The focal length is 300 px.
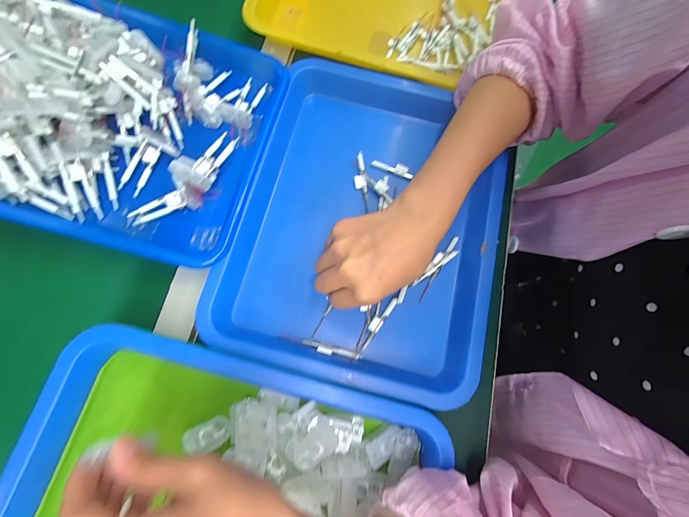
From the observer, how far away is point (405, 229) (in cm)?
23.9

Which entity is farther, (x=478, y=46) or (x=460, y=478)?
(x=478, y=46)

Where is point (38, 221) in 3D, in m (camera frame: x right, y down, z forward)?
(-0.269, -0.033, 0.262)

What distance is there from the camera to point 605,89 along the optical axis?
0.22 meters

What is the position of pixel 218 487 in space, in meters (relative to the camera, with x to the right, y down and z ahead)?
(-0.067, 0.122, 0.159)

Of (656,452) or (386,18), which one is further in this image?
(386,18)

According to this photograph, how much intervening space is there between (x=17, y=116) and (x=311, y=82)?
10.35 inches

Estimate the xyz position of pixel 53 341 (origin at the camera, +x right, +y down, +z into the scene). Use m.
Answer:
(-0.758, 0.215, 0.778)

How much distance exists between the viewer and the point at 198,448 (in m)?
0.25

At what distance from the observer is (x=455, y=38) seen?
0.37m

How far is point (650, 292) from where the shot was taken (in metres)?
0.20

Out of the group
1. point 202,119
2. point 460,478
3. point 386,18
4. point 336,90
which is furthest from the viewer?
point 386,18

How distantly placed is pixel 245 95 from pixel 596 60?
0.32 meters

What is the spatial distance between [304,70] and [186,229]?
0.22 metres

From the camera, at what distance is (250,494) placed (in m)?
0.17

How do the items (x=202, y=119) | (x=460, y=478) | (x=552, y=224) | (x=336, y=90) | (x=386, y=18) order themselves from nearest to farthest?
(x=460, y=478) → (x=552, y=224) → (x=202, y=119) → (x=336, y=90) → (x=386, y=18)

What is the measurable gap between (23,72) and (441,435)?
17.48 inches

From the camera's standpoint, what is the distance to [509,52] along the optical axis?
0.848 ft

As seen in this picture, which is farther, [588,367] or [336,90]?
[336,90]

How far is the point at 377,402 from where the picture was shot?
254 mm

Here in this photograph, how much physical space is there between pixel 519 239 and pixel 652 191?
0.14 meters

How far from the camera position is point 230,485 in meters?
0.16
